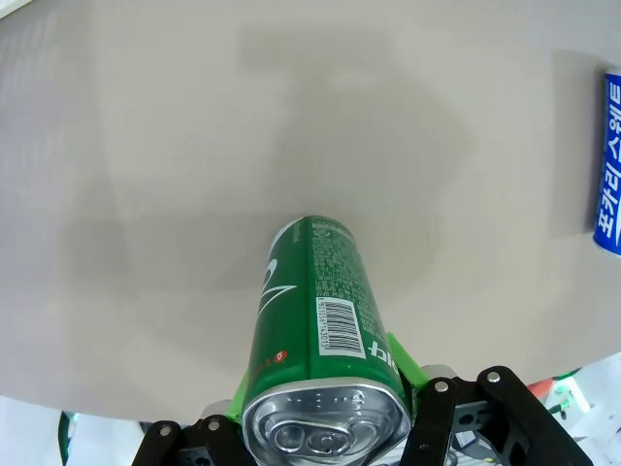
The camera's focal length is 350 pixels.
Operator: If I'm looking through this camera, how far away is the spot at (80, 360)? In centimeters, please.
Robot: 22.8
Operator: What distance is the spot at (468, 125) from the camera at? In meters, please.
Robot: 0.183
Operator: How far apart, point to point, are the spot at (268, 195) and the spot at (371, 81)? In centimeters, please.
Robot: 8.3
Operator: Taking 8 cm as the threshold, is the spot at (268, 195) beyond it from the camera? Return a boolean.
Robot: true
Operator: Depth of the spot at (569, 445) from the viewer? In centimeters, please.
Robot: 6.5
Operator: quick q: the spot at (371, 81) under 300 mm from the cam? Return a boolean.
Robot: true
